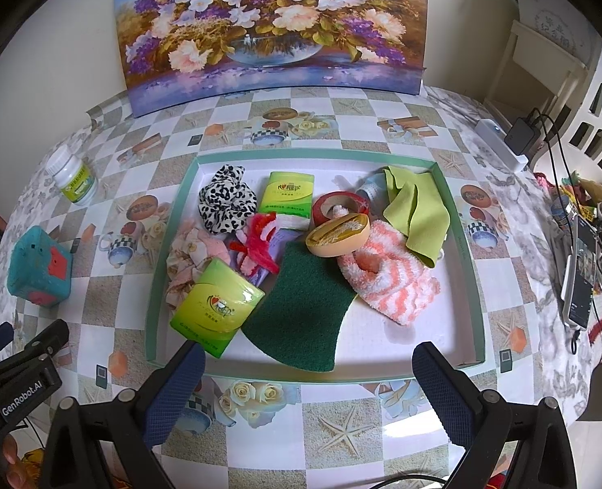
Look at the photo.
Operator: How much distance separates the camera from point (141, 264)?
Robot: 23.7 cm.
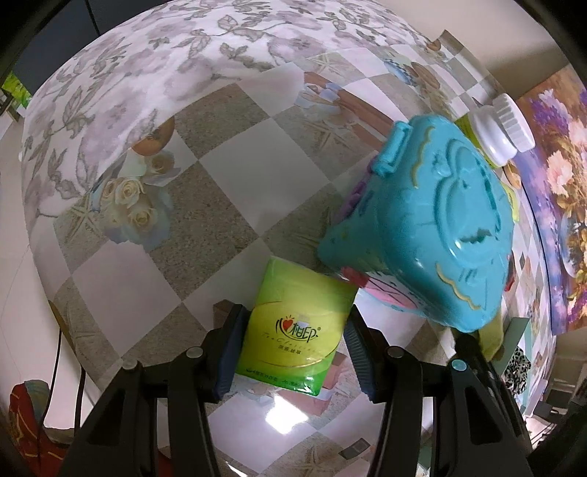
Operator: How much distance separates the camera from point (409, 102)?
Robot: 17.7 cm.
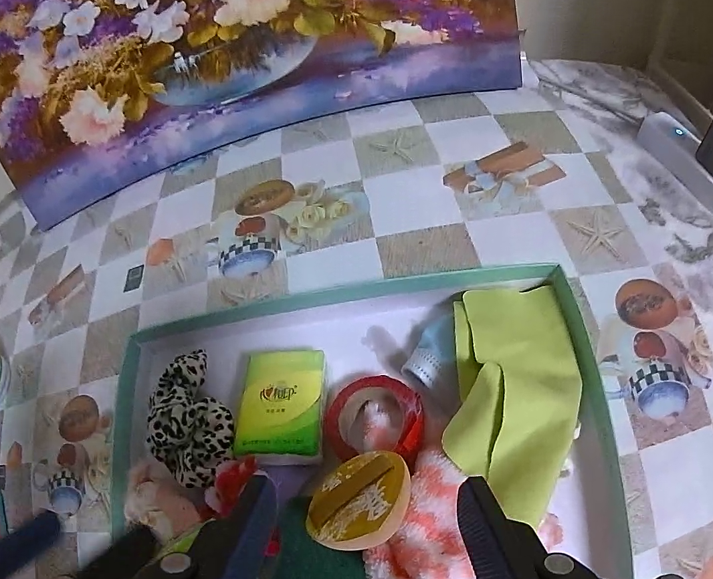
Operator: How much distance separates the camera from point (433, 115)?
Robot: 36.2 cm.
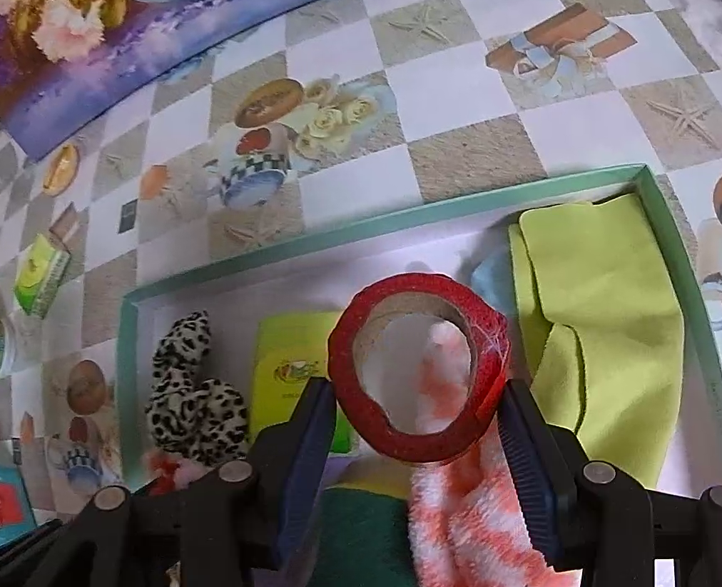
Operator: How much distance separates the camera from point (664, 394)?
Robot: 11.6 cm.
